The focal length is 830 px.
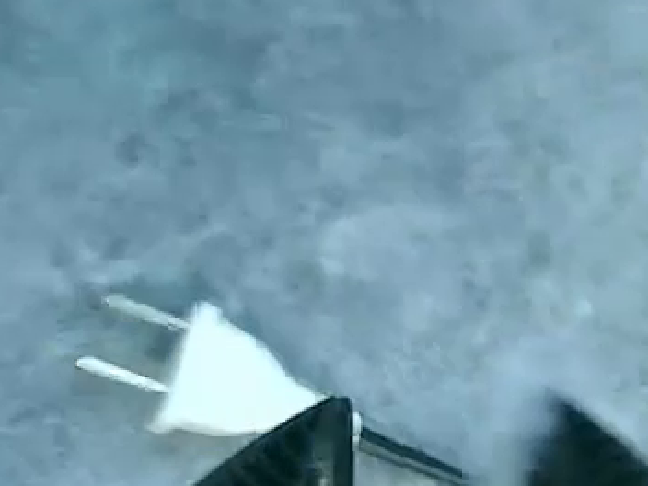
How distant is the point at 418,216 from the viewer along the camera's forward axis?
16.3cm

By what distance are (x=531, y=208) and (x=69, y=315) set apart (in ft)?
0.29

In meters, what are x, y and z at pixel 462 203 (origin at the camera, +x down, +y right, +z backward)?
(-0.008, 0.028, -0.164)

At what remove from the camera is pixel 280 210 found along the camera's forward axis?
0.16 metres

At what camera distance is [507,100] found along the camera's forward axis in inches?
6.36

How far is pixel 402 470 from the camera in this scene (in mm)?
173

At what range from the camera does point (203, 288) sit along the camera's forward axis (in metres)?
0.16

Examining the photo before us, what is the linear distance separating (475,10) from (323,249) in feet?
0.18

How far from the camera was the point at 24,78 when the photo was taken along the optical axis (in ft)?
0.48

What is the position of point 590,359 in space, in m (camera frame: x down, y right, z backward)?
(0.025, 0.057, -0.173)

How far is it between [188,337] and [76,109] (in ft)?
0.15

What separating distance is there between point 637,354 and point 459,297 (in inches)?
1.70

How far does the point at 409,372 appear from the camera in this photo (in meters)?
0.17

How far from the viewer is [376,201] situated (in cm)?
16.1
